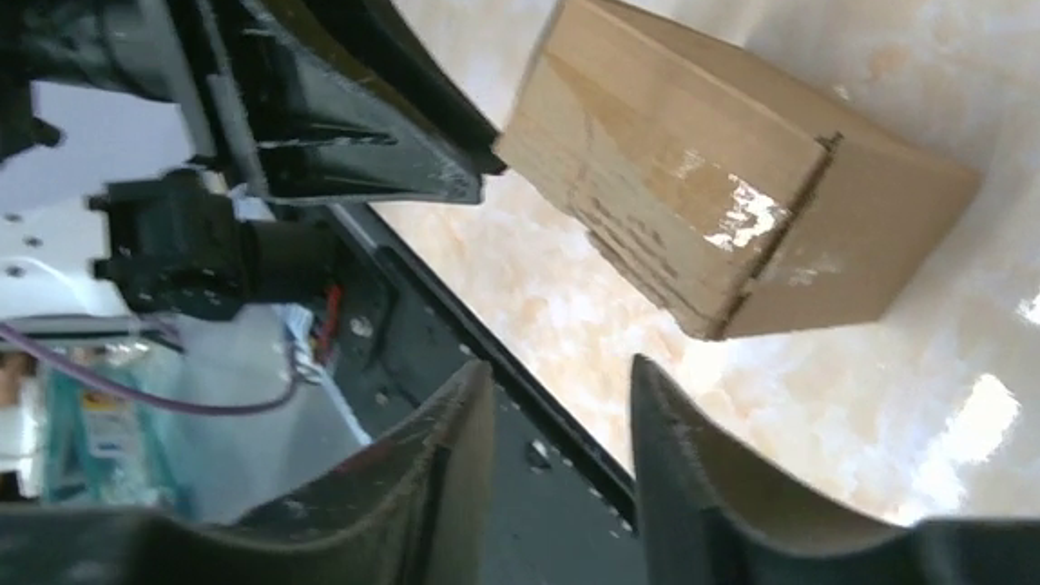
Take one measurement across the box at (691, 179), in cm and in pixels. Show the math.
Real size ≈ 14.6 cm
Edges: (520, 89), (900, 289)
Apparent size = √((900 − 520)² + (289 − 89)²) = 429 px
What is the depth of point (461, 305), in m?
0.44
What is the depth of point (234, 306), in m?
0.47
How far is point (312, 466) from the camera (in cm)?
56.1
